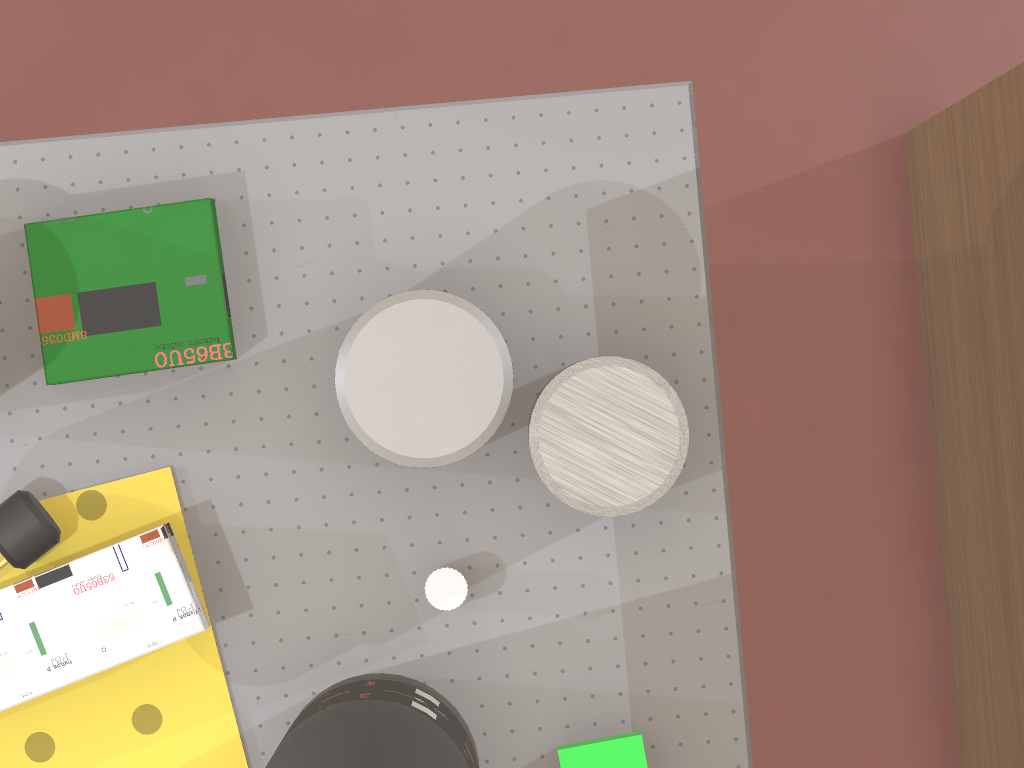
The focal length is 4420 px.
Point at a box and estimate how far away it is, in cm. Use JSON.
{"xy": [130, 291], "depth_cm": 191.3}
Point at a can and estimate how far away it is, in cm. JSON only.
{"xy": [424, 378], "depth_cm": 183.1}
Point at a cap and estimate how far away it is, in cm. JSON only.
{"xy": [446, 587], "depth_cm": 191.5}
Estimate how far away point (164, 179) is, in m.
1.94
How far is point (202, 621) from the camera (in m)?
1.91
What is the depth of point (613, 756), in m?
1.92
